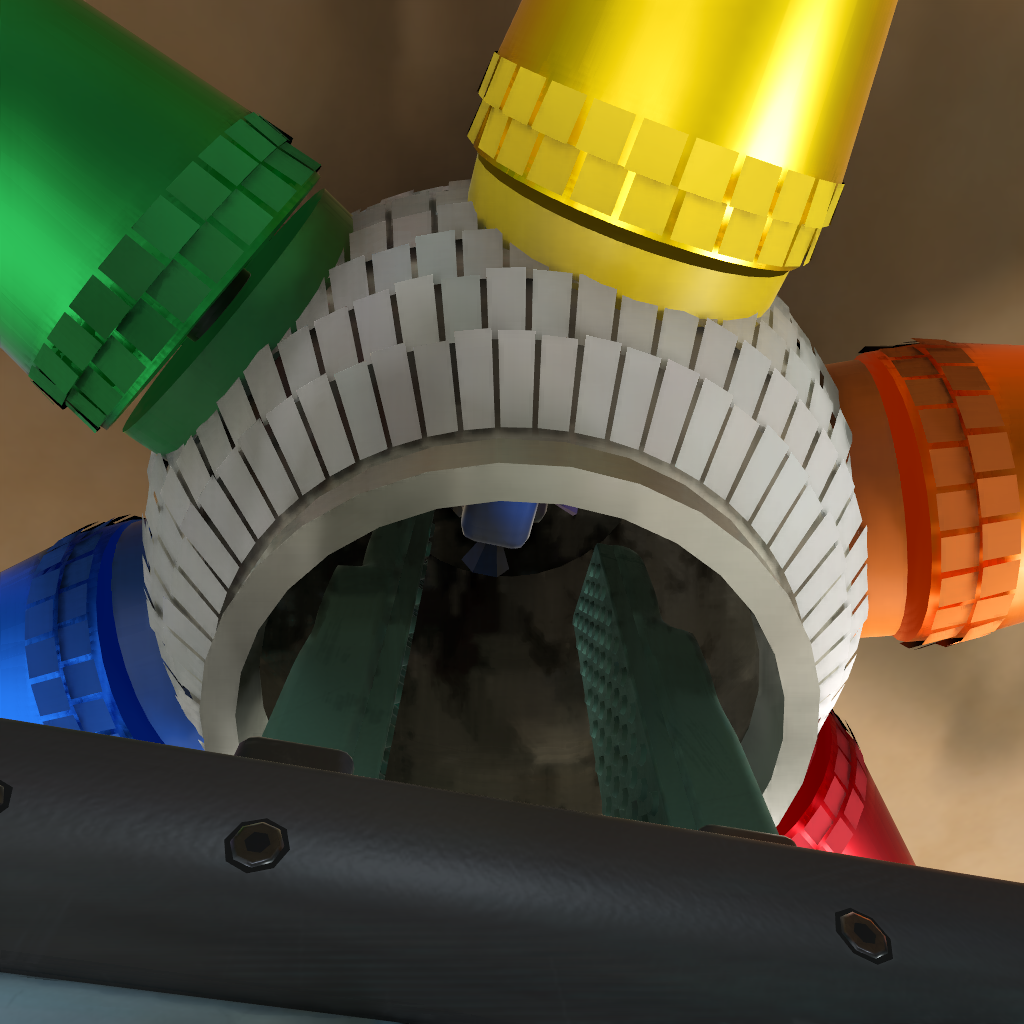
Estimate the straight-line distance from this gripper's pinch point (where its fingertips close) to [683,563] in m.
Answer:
0.079

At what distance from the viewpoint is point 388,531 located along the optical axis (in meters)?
0.132

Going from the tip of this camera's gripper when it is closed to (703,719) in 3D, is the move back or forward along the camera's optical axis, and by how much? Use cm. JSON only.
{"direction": "back", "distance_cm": 5.0}

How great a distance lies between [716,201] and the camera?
93 mm

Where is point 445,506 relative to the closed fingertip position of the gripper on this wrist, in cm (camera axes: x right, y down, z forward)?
(-0.7, -1.2, -6.4)

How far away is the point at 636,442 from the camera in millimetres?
95

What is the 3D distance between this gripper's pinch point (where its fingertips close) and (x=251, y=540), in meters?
0.063

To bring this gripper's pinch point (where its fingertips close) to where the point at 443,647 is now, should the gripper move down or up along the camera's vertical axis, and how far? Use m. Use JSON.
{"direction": "down", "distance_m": 0.031}

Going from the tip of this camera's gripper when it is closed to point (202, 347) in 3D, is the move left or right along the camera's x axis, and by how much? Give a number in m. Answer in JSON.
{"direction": "left", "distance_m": 0.046}

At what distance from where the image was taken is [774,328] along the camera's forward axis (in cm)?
11.7

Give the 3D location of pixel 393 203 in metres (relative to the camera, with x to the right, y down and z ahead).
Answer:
(-0.020, -0.053, 0.122)

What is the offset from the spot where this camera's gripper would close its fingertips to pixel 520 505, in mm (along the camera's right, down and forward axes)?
(3, -13, 24)

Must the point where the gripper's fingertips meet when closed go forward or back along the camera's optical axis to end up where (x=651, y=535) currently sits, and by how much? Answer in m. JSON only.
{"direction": "forward", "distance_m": 0.065}

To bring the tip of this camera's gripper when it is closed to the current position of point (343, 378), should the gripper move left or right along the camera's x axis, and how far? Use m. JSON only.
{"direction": "left", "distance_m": 0.022}

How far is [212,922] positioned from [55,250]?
0.088 metres

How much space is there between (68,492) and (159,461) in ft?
0.430

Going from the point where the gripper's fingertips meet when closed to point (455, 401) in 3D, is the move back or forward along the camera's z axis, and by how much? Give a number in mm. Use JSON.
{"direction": "back", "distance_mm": 56}

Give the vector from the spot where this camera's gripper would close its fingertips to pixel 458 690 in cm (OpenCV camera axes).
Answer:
(-1.5, 4.2, 6.0)

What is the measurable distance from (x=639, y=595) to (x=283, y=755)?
0.246 feet

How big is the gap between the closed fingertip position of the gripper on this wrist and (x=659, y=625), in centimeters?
4.1
